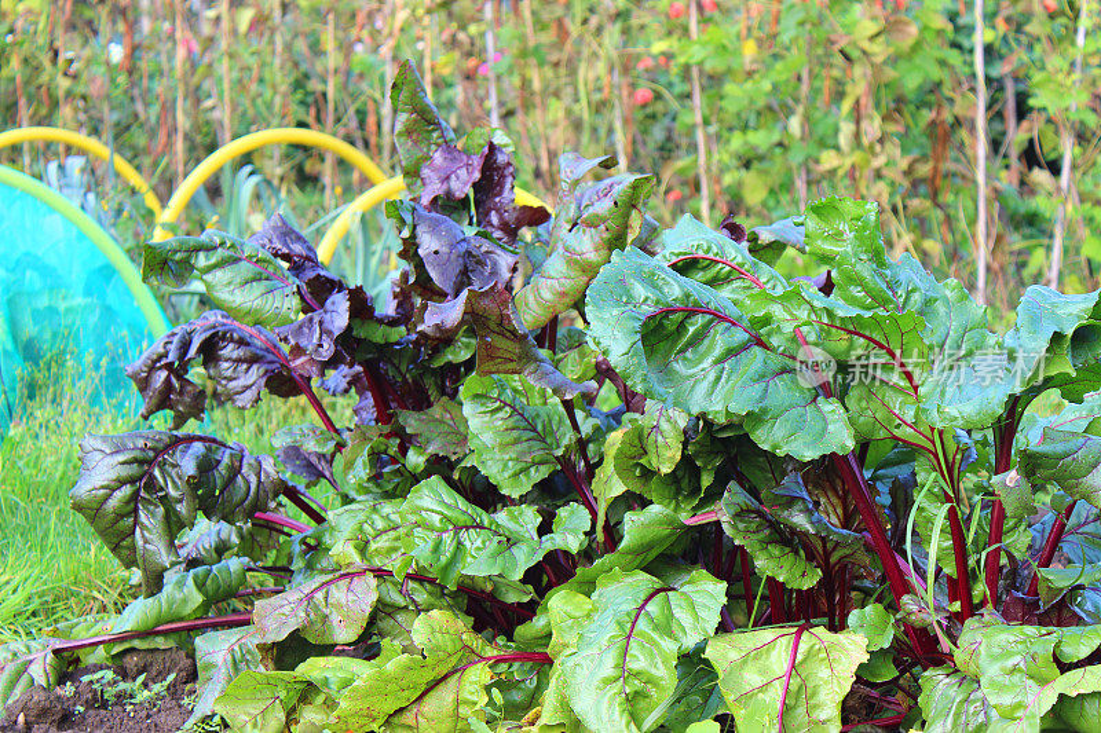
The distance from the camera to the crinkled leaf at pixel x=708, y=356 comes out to 1.03 m.
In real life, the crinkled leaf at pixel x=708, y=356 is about 0.21 m long.
